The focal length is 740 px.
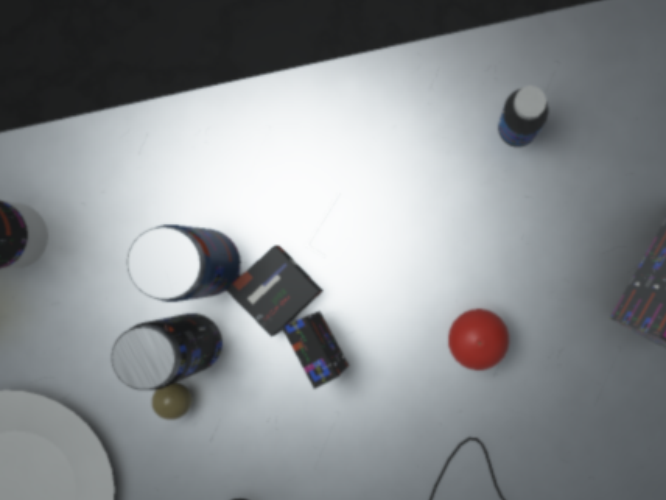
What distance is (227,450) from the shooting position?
2.933 feet

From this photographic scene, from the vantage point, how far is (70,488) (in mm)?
919

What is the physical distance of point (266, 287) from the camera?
2.818 feet

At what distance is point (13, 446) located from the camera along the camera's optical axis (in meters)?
0.930

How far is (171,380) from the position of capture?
776 mm

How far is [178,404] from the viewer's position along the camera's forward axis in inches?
34.01

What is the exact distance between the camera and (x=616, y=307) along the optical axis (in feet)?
2.669

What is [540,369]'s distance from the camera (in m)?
0.835

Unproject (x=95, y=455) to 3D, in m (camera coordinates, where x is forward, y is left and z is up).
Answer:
(0.904, 0.267, -0.238)

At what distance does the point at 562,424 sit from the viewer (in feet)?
2.723
